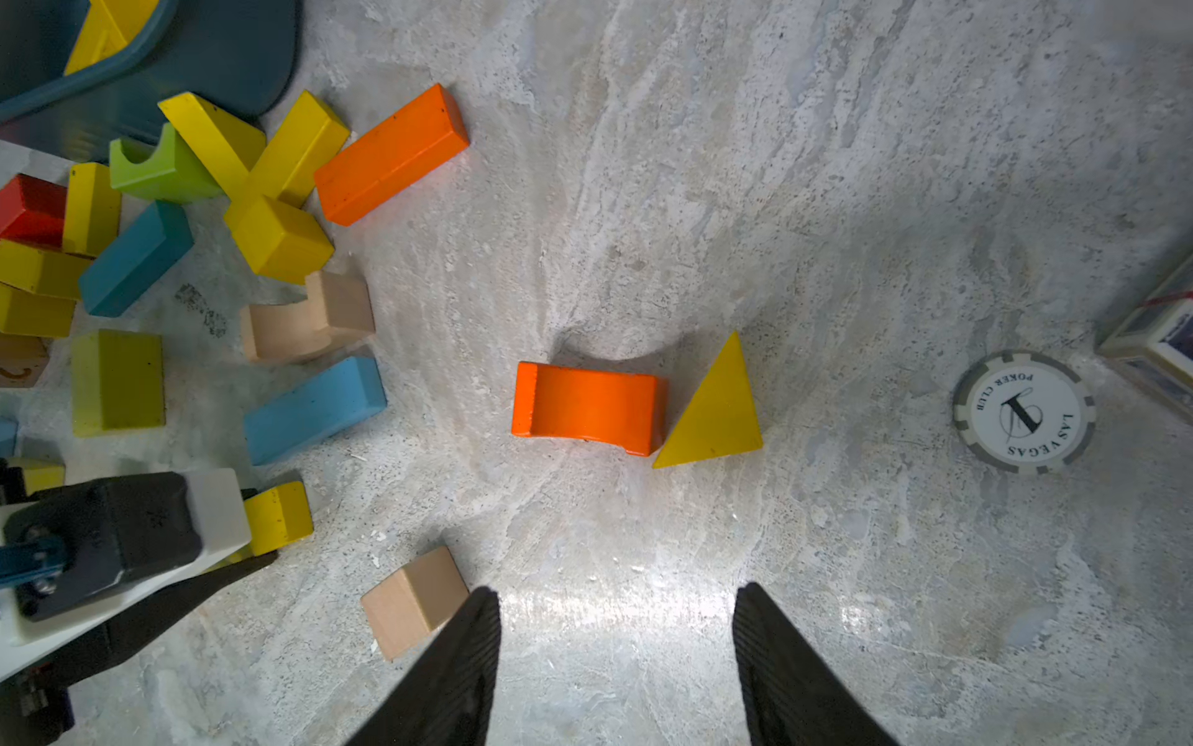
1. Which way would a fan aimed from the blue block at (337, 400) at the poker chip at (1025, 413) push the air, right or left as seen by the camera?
Right.
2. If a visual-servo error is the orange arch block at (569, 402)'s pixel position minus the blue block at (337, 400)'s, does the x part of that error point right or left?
Right.
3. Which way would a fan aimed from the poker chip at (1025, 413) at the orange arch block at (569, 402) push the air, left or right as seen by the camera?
Left.
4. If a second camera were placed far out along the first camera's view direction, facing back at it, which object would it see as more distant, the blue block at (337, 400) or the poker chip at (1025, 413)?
The poker chip.
